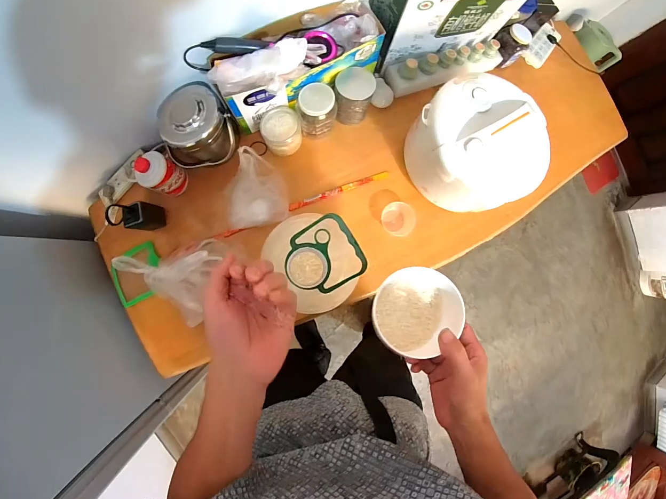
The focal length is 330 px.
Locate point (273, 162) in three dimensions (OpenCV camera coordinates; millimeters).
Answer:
(-139, -203, 738)

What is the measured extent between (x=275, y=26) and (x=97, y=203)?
62.6cm

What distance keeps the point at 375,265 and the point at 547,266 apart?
120.9 centimetres

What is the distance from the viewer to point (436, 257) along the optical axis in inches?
30.48

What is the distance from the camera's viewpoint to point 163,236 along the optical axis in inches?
29.55

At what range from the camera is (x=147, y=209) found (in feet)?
2.055

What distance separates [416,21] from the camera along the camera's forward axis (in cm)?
52.1

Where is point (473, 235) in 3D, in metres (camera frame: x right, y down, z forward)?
(0.354, -0.038, 0.779)

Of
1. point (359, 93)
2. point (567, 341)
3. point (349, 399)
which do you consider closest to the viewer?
point (349, 399)

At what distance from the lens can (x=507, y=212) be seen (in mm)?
785

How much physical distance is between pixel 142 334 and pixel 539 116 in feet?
3.383

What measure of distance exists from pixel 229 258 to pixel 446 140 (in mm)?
511

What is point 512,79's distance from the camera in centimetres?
77.2

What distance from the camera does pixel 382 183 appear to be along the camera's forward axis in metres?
0.751

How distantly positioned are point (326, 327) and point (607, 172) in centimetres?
195.5

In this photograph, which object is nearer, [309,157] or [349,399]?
[349,399]

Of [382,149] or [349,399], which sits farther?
[382,149]

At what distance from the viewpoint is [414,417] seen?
0.504m

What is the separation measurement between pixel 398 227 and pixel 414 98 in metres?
0.335

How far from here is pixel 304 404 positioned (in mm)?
511

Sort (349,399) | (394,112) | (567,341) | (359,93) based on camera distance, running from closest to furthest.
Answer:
(349,399), (359,93), (394,112), (567,341)

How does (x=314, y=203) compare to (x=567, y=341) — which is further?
(x=567, y=341)

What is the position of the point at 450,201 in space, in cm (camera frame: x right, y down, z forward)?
(23.2, -9.8, 61.7)
